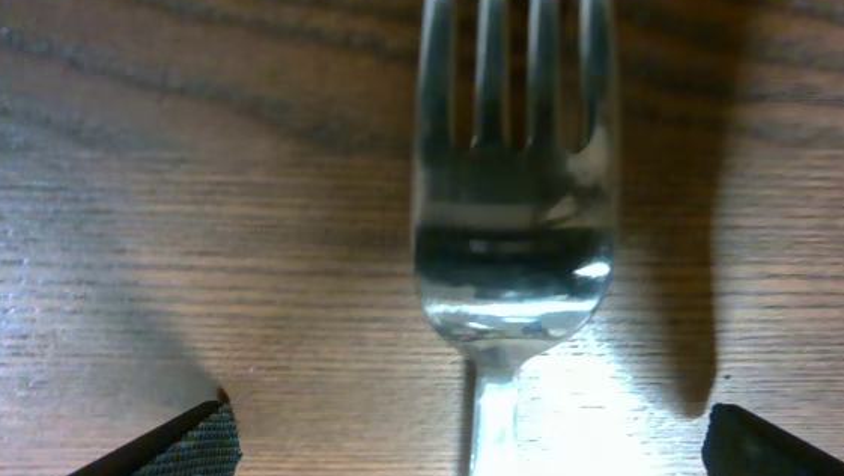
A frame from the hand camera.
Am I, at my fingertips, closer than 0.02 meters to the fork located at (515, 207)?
No
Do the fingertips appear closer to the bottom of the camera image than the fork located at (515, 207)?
Yes
